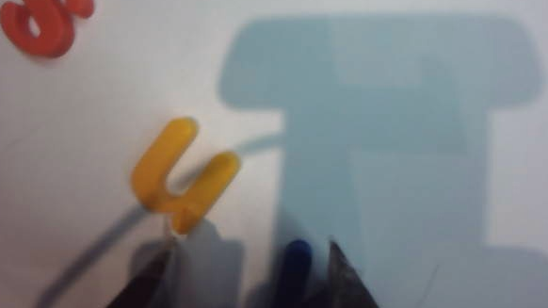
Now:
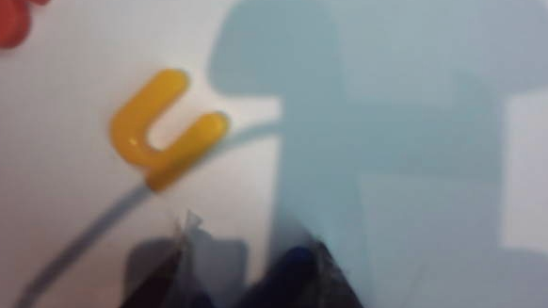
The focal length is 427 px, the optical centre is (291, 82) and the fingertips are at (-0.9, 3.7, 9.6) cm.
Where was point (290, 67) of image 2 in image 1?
[294, 83]
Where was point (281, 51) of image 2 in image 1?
[286, 68]
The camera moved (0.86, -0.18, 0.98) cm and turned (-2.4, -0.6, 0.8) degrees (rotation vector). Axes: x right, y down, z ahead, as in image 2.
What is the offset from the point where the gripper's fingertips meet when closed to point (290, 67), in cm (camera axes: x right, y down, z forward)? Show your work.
In image 1: (294, 83)
Lens distortion: small
With the camera's turn undone = (294, 83) rotated by (2.4, 0.6, -0.8) degrees = (298, 65)
Parallax in x = 298 - 290 = 8 px, too small to triangulate
Estimated depth ~ 10.7 cm
Right of the camera = (x - centre x) * depth / focal length = (290 - 291) * 10.7 / 427 = 0.0 cm
Down from the camera = (y - centre y) * depth / focal length = (67 - 82) * 10.7 / 427 = -0.4 cm
Offset = (right, down, depth) - fingertips = (0.0, -0.4, 10.7) - (-0.9, 3.7, 9.6) = (0.9, -4.1, 1.1) cm
Would the fingertips close on that exact spot? no
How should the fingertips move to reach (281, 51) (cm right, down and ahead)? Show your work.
In image 1: (286, 68)
Lens distortion: small
With the camera's turn undone = (286, 68) rotated by (2.4, 0.6, -0.8) degrees = (290, 50)
Parallax in x = 290 - 281 = 9 px, too small to triangulate
Estimated depth ~ 10.7 cm
Right of the camera = (x - centre x) * depth / focal length = (281 - 291) * 10.7 / 427 = -0.3 cm
Down from the camera = (y - centre y) * depth / focal length = (51 - 82) * 10.7 / 427 = -0.8 cm
Offset = (right, down, depth) - fingertips = (-0.3, -0.8, 10.7) - (-0.9, 3.7, 9.6) = (0.6, -4.5, 1.1) cm
Would the fingertips close on that exact spot? no
